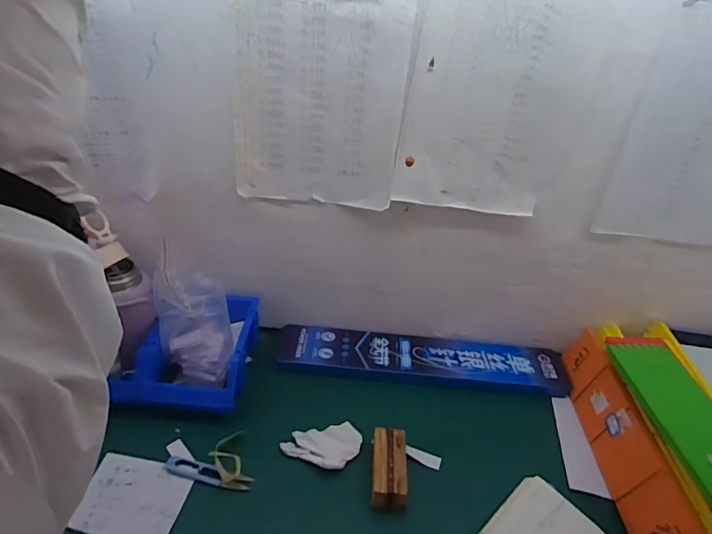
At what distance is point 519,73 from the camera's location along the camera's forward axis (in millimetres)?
582

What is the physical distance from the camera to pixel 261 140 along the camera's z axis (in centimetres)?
62.1

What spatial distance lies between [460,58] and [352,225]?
253 millimetres

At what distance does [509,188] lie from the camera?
657mm

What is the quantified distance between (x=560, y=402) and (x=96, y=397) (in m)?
0.693

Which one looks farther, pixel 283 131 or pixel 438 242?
pixel 438 242

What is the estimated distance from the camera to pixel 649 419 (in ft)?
1.900

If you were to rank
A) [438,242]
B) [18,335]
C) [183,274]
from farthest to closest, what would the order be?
[438,242] > [183,274] > [18,335]

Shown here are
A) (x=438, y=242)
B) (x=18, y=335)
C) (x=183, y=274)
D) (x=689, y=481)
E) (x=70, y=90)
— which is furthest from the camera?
(x=438, y=242)

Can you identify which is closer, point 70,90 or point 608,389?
point 70,90

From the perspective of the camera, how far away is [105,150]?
634mm

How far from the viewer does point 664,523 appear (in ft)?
1.704

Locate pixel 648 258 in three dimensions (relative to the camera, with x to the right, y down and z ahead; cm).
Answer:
(42.4, -1.2, 70.0)

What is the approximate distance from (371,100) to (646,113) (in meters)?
0.342

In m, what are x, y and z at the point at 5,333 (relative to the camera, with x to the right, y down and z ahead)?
(-0.112, 0.021, 0.155)

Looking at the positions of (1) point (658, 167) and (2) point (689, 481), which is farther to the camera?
(1) point (658, 167)

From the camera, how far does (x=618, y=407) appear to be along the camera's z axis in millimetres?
636

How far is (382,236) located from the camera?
0.690 metres

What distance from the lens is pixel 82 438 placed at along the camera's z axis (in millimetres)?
186

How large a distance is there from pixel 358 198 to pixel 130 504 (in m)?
0.455

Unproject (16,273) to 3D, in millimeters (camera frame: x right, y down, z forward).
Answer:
(-114, 2, 162)

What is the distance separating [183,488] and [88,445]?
424 mm

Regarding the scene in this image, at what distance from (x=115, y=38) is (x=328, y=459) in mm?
564
